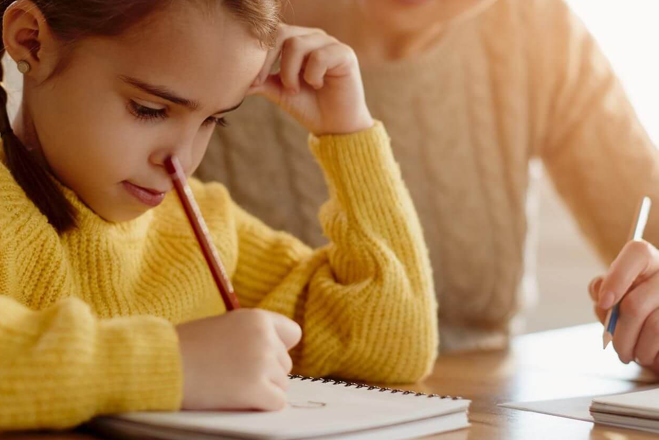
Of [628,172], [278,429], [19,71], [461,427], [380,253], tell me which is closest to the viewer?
[278,429]

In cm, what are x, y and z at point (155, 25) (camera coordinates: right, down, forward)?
(-16, -18, 86)

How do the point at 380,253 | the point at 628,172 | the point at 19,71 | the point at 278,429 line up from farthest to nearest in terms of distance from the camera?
the point at 628,172
the point at 380,253
the point at 19,71
the point at 278,429

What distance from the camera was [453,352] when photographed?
135 cm

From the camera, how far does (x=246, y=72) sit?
35.7 inches

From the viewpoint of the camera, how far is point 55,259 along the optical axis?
92cm

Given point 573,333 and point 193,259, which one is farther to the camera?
point 573,333

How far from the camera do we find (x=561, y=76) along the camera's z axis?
5.33 ft

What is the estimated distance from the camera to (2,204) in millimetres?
864

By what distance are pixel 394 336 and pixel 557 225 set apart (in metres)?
1.79

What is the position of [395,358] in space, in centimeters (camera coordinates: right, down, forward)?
(7, 15, 103)

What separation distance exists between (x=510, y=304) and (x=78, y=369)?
3.54 ft

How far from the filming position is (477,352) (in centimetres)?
132

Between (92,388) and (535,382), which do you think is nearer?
(92,388)

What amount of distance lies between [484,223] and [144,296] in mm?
756

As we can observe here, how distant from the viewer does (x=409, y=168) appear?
1.57 m

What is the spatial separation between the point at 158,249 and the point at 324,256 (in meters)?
0.20

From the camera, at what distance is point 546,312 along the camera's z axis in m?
2.68

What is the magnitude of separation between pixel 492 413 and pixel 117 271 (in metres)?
0.39

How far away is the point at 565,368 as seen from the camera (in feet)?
3.84

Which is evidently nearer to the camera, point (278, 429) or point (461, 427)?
point (278, 429)

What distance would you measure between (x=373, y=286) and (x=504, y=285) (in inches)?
22.8

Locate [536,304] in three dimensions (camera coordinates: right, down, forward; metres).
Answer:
(0.56, 0.23, 2.69)
